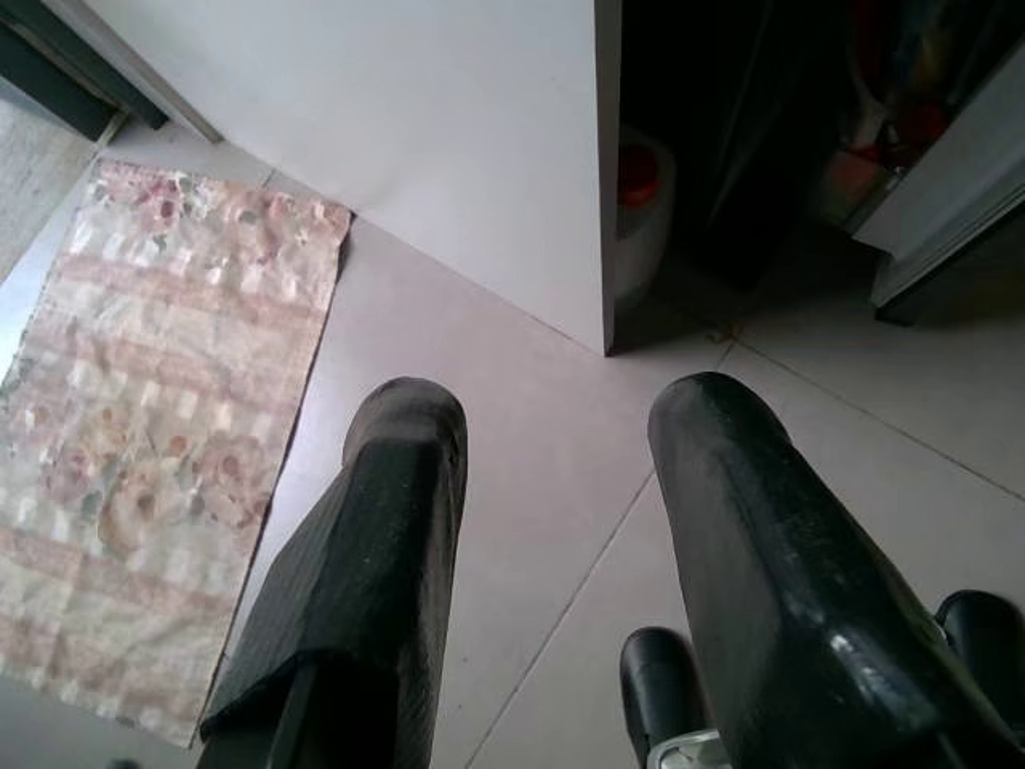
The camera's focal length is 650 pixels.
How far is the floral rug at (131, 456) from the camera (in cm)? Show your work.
Real size ≈ 62.6 cm
Endpoints: (56, 696), (219, 180)
Size in the image = √((219 - 56)² + (696 - 180)²) = 541 px
Depth = focal length × real size / size in the image = 650 × 62.6 / 541 = 75.2 cm
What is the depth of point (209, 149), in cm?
82.6
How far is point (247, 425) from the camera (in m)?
0.74
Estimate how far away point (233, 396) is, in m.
0.75
